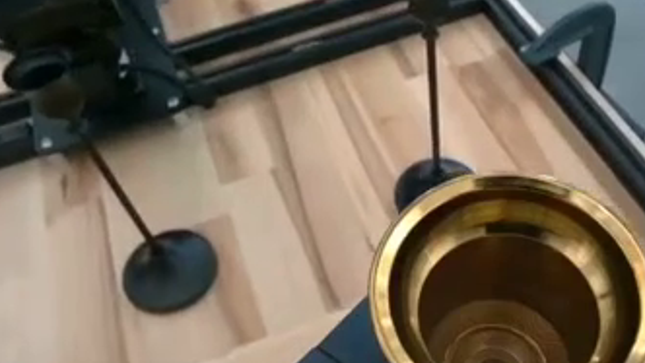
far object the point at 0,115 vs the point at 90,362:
the point at 0,115
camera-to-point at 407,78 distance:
582 millimeters
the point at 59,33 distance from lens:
510 millimeters
